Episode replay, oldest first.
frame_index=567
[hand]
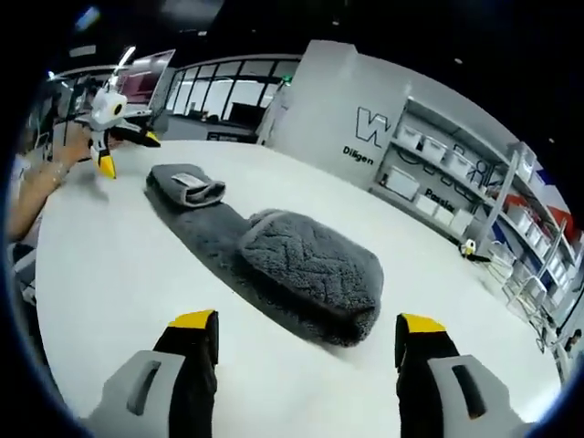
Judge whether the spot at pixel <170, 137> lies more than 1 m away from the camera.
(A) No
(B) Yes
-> B
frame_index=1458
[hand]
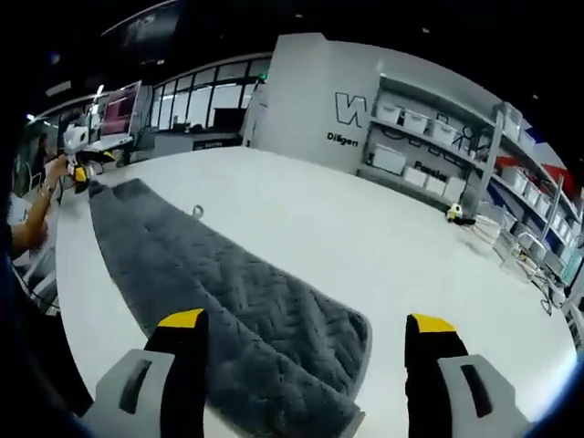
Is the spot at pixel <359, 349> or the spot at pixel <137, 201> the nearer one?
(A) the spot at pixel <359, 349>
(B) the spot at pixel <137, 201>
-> A
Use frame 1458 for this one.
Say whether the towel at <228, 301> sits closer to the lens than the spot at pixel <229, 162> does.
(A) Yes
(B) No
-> A
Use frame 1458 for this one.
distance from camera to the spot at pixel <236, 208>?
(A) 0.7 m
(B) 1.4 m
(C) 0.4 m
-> C
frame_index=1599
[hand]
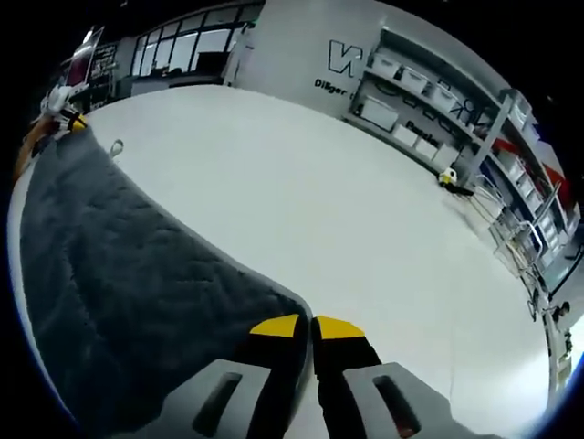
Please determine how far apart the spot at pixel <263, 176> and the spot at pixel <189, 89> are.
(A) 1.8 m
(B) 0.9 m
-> B
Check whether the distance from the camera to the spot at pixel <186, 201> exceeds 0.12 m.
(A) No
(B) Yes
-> B
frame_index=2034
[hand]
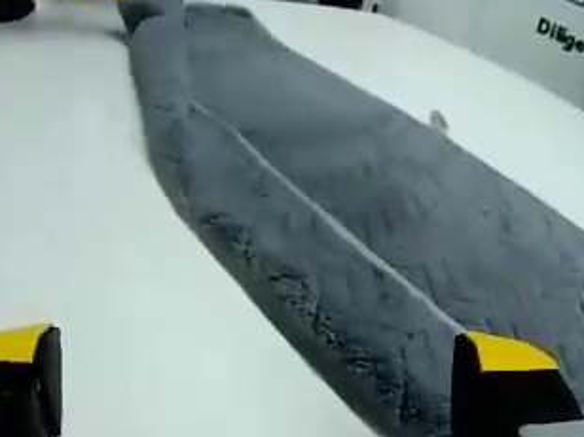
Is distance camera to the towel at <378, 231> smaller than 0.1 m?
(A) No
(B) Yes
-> A
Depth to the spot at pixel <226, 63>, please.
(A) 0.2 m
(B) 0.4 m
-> B
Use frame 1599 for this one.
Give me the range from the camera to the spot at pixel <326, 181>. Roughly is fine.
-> 0.3 m
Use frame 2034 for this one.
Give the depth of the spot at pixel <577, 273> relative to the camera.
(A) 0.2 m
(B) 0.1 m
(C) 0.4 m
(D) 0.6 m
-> A
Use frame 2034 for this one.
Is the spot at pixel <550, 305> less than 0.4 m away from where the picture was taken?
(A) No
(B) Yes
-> B
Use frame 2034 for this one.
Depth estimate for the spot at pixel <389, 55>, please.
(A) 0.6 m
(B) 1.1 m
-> A
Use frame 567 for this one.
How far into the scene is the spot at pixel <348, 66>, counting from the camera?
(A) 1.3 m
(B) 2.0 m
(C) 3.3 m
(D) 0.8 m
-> B
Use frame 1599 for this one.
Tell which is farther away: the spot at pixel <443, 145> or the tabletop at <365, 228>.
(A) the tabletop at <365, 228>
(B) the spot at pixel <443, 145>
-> B
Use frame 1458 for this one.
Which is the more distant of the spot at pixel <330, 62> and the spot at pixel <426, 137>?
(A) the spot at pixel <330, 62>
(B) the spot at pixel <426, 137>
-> A
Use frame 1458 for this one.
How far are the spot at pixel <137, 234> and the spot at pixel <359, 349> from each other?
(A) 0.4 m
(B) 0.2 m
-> A
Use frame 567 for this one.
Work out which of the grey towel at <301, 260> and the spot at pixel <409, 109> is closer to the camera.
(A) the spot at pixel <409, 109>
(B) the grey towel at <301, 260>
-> B
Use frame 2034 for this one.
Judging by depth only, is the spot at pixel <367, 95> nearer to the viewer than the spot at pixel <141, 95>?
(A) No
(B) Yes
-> A
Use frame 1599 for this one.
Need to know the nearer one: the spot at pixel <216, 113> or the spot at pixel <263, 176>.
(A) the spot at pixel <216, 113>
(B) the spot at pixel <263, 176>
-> B
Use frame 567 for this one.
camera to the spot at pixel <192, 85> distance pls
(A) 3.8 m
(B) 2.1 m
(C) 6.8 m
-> A
